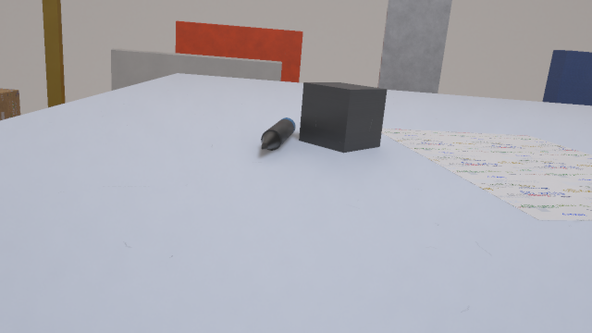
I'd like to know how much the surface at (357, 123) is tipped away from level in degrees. 90
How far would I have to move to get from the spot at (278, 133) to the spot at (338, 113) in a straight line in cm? 5.7
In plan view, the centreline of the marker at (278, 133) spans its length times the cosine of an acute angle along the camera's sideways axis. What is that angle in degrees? 81
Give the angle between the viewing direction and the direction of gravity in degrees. 75
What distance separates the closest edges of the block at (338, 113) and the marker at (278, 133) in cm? 0.7
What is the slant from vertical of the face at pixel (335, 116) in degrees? 0
